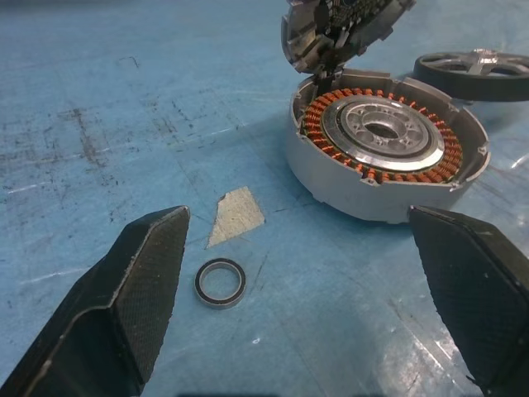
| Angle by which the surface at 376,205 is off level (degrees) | 87° |
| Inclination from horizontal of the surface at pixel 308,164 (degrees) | 88° |
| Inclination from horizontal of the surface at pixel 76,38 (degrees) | 0° |
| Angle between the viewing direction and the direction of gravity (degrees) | 42° |
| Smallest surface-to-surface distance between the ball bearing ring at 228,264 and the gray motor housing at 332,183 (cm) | 4.5 centimeters |
